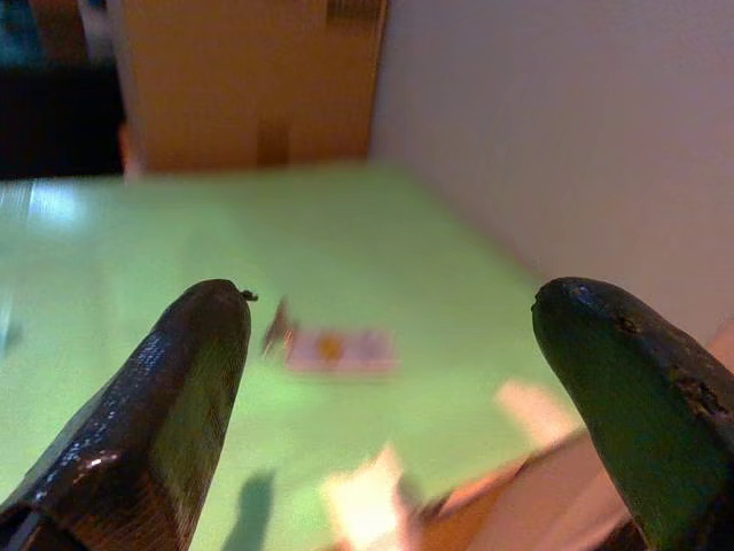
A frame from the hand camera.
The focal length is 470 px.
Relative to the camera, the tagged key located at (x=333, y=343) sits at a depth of 380 mm.
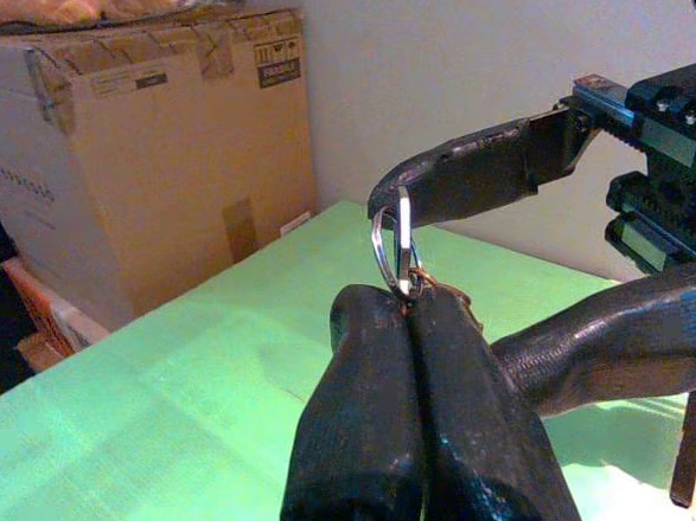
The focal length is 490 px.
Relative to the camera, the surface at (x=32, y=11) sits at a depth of 486 mm.
